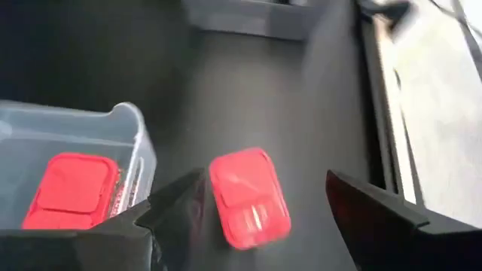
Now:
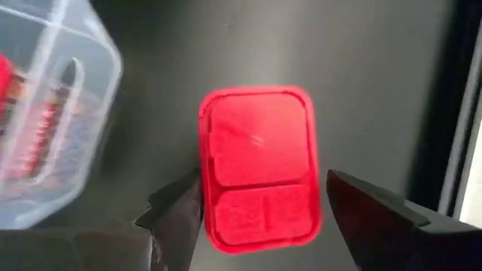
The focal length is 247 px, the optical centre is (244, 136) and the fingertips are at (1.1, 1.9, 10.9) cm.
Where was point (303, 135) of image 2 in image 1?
[268, 174]
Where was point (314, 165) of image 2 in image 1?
[276, 188]
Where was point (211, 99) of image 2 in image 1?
[214, 163]
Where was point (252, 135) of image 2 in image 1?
[240, 179]
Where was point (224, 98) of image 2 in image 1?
[223, 161]
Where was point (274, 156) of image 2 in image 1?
[253, 187]
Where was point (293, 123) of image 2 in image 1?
[261, 168]
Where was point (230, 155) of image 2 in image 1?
[230, 190]
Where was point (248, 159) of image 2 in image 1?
[239, 191]
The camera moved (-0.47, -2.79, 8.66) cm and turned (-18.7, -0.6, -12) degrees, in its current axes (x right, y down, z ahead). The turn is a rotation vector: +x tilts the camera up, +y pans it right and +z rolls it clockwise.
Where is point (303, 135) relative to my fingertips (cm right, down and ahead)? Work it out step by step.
Match in image 1: (268, 174)
Lens distortion: small
Corrected for the turn = (268, 174) rotated by (18.7, 0.6, 12) degrees = (271, 98)
Disparity in y = 98 − 135 = -37 px
Pixels from centre = 98 − 136 = -38 px
Depth = (focal length × move down − pixels from centre × move ahead) ÷ disparity = (247 × (-2.79) − (-38) × 8.66) ÷ (-37) = (-689.13 − (-329.08)) ÷ (-37) = -360.05 ÷ (-37) = 9.7 cm
Right of the camera = (x − centre x) × depth ÷ focal length = (303 − 244) × 9.7 ÷ 247 = 2.3 cm
Down from the camera = (y − centre y) × depth ÷ focal length = (135 − 136) × 9.7 ÷ 247 = 0.0 cm
Offset = (right, down, depth) − fingertips = (2.3, 0.0, 9.7) − (1.1, 1.9, 10.9) = (1.2, -1.9, -1.2) cm
Between the fingers? no
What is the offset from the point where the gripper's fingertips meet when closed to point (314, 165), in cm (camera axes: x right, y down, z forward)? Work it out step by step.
Match in image 1: (276, 188)
Lens distortion: small
Corrected for the turn = (276, 188) rotated by (18.7, 0.6, 12) degrees = (275, 113)
Disparity in y = 113 − 165 = -52 px
Pixels from centre = 113 − 136 = -23 px
Depth = (focal length × move down − pixels from centre × move ahead) ÷ disparity = (247 × (-2.79) − (-23) × 8.66) ÷ (-52) = (-689.13 − (-199.18)) ÷ (-52) = -489.95 ÷ (-52) = 9.4 cm
Right of the camera = (x − centre x) × depth ÷ focal length = (314 − 244) × 9.4 ÷ 247 = 2.7 cm
Down from the camera = (y − centre y) × depth ÷ focal length = (165 − 136) × 9.4 ÷ 247 = 1.1 cm
Offset = (right, down, depth) − fingertips = (2.7, 1.1, 9.4) − (1.1, 1.9, 10.9) = (1.6, -0.8, -1.5) cm
Between the fingers? maybe
